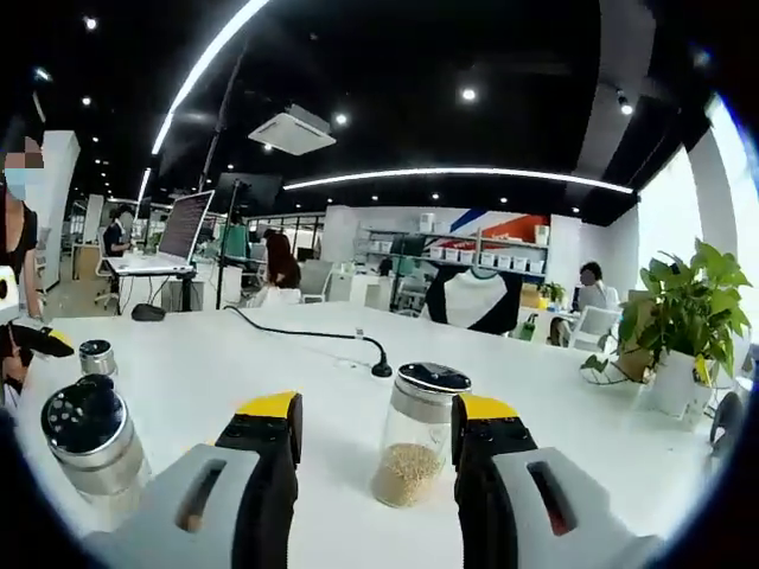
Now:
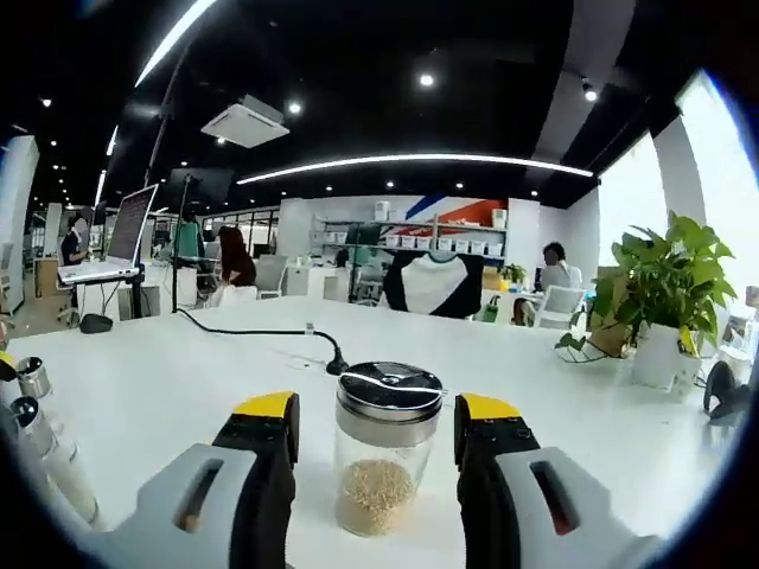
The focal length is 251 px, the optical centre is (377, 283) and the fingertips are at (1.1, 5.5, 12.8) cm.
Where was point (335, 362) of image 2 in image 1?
[379, 365]
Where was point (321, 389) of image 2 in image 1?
[367, 388]
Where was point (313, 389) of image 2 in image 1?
[359, 388]
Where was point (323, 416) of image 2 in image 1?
[367, 411]
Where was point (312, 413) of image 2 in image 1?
[356, 409]
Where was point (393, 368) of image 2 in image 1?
[435, 368]
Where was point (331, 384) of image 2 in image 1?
[376, 384]
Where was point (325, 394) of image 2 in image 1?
[370, 392]
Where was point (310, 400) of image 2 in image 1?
[356, 396]
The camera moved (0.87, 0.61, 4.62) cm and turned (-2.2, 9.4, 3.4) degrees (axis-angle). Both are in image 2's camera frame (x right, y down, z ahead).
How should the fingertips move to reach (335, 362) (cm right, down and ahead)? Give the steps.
Match in image 1: (379, 365)
Lens distortion: small
Corrected for the turn = (379, 365) rotated by (2.2, -9.4, -3.4) degrees = (342, 356)
Parallax in x = 342 - 335 = 7 px, too small to triangulate
Estimated depth ≈ 37.1 cm
Right of the camera ≈ -6.5 cm
Down from the camera ≈ 12.1 cm
From the fingertips = (right, down, depth) - fingertips = (-6.5, 12.1, 37.1) - (1.1, 5.5, 12.8) = (-7.6, 6.6, 24.3) cm
Between the fingers? no
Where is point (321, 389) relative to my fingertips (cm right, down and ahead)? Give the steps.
Match in image 1: (367, 388)
Lens distortion: too large to triangulate
Estimated depth ≈ 31.9 cm
Right of the camera ≈ -7.6 cm
Down from the camera ≈ 14.6 cm
From the fingertips = (right, down, depth) - fingertips = (-7.6, 14.6, 31.9) - (1.1, 5.5, 12.8) = (-8.7, 9.1, 19.1) cm
Between the fingers? no
